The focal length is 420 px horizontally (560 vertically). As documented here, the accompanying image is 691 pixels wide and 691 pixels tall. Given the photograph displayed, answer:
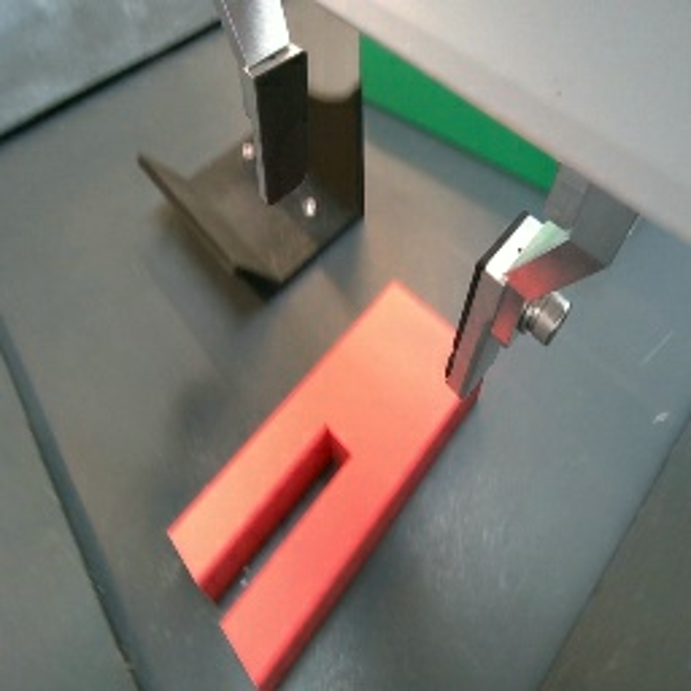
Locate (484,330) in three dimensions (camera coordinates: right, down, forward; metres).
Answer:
(0.041, -0.004, 0.118)

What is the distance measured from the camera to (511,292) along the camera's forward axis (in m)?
0.108

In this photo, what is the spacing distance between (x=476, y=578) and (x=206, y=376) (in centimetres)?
16.5

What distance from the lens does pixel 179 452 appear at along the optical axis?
0.227 metres

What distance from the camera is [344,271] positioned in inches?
11.09

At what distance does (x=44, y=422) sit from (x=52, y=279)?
3.68 inches

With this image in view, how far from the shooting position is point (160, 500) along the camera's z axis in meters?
0.214

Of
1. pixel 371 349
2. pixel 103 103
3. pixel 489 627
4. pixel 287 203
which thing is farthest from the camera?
pixel 103 103

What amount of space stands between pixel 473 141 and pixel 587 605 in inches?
9.86

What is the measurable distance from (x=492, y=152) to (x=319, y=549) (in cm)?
25.7

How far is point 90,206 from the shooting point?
1.084ft

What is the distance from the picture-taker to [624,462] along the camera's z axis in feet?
0.686

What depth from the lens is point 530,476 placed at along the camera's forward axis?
20.9 centimetres

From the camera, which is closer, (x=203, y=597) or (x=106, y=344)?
(x=203, y=597)

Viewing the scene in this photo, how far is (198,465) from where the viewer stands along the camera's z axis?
222mm

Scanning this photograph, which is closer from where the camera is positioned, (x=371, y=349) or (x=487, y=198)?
(x=371, y=349)

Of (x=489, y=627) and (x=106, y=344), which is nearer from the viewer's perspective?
(x=489, y=627)

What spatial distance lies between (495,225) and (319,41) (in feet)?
0.849

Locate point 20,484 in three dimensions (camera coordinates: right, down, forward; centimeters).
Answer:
(-15.2, 4.9, 20.1)

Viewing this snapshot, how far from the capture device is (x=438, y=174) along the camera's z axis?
0.324m

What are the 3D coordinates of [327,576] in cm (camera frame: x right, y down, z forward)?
(-0.4, 6.9, 17.0)

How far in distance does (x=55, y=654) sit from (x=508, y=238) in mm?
196

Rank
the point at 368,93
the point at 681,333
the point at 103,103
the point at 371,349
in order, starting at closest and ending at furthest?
the point at 371,349
the point at 681,333
the point at 368,93
the point at 103,103
